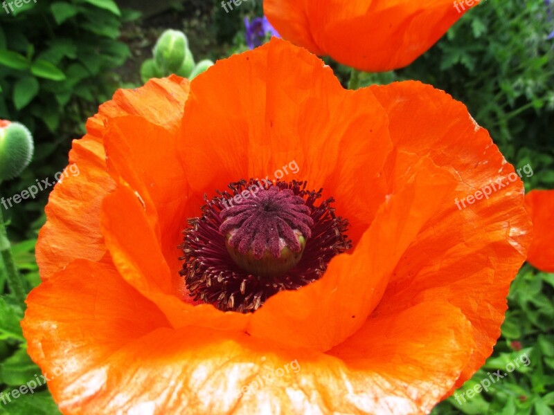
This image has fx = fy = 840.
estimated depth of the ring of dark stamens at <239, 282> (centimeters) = 25
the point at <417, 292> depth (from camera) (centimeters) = 23
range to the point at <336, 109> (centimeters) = 24
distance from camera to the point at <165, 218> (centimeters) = 25
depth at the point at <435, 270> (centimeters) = 23
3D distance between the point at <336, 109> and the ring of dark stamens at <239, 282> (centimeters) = 6
